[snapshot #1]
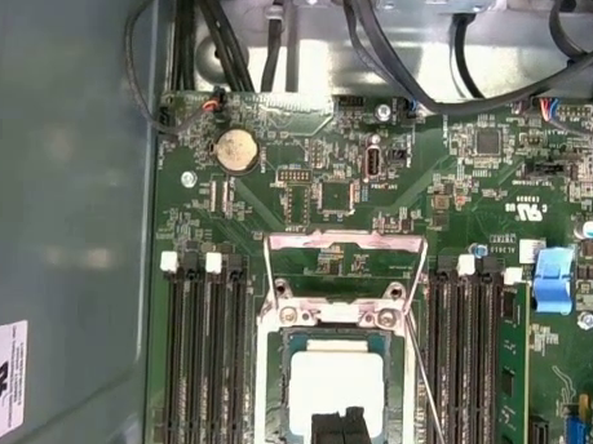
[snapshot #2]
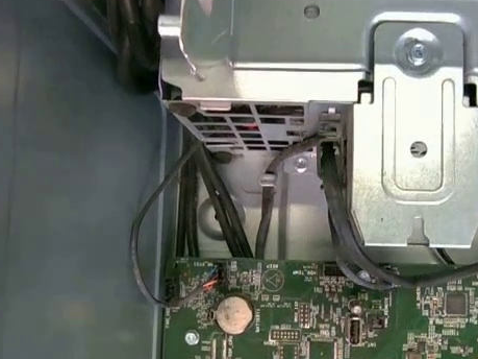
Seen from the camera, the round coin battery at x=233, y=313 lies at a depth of 22 cm.
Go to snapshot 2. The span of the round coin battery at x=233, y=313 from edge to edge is 2 cm.
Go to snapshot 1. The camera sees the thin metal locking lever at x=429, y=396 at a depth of 24 cm.
